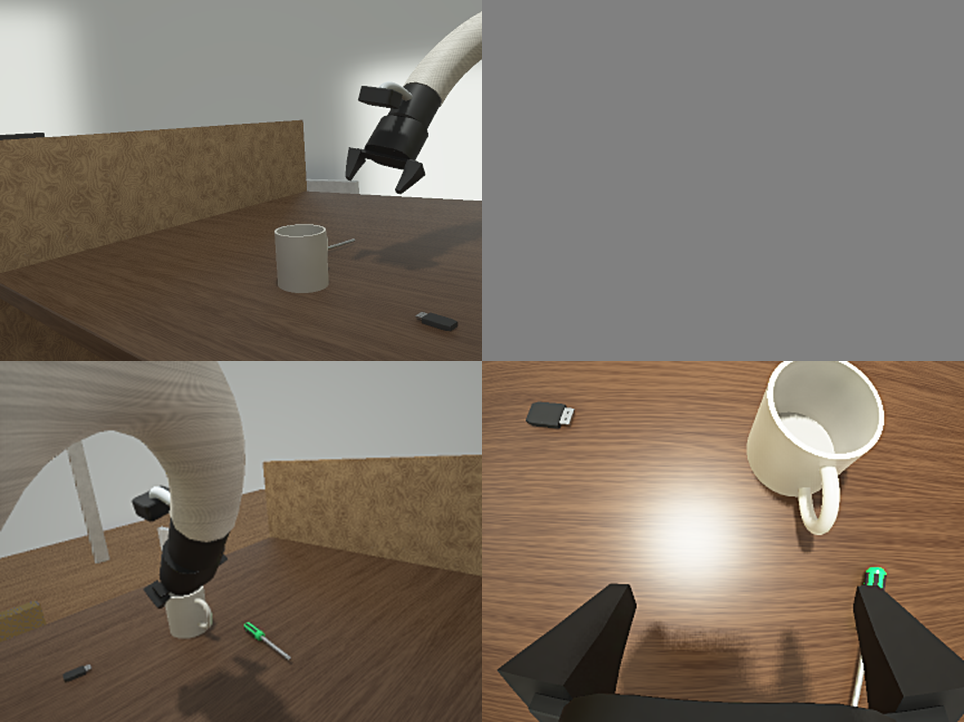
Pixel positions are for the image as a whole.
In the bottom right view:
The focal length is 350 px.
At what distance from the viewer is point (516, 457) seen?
0.25 metres

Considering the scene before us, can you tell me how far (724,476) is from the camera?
0.26 metres

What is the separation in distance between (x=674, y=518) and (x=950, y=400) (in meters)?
0.31

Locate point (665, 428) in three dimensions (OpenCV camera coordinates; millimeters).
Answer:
(-46, -87, 263)

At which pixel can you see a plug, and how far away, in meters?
[549,415], 0.250 meters

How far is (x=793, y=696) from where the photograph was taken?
0.24 m

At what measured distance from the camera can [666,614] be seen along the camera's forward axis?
0.24 m

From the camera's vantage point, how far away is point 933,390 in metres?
0.29

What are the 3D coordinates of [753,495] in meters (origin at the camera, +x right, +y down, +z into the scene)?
(0.023, -0.034, 0.261)

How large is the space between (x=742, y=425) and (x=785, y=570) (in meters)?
0.12

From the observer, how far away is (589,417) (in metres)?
0.26

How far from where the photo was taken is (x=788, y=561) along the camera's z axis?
10.06 inches

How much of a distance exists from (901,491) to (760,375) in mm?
159

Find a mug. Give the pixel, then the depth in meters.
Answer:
(819, 419), 0.265 meters

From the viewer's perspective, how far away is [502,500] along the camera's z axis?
9.62 inches
